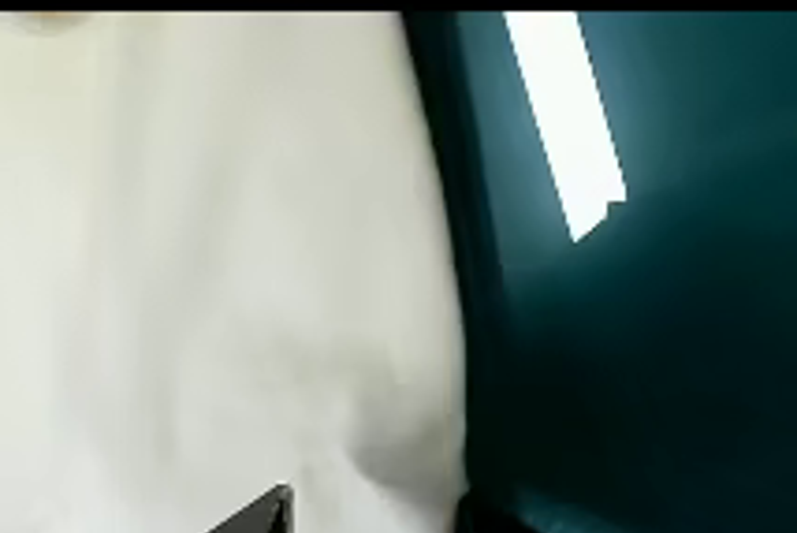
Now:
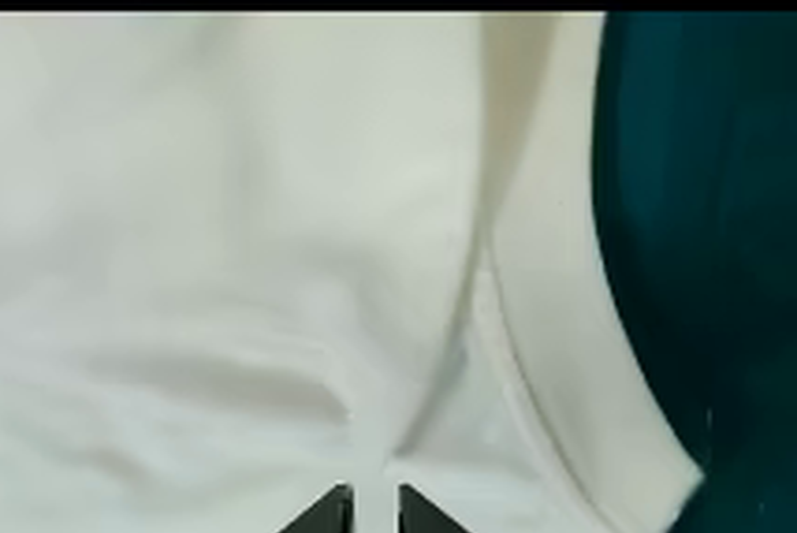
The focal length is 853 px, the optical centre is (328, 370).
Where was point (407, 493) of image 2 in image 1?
on the gripper
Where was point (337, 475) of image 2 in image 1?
[299, 114]
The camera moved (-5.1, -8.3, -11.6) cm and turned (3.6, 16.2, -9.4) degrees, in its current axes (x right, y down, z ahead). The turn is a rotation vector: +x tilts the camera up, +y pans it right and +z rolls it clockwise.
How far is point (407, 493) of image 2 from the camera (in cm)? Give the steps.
Same point in image 1: it moves with the camera, so can't triangulate
Depth by eye ≈ 19.1 cm
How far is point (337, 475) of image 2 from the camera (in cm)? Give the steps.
Same point in image 1: (299, 114)
Lens distortion: small
Without the rotation = (299, 114) rotated by (-3.6, -16.2, 9.4) degrees = (92, 140)
Shift in y = 140 − 475 = -335 px
Pixels from centre = 140 − 370 = -230 px
Depth = (focal length × move down − pixels from centre × move ahead) / shift = (853 × (-8.3) − (-230) × (-11.6)) / (-335) = (-7079.9 − 2668) / (-335) = -9747.9 / (-335) = 29.1 cm
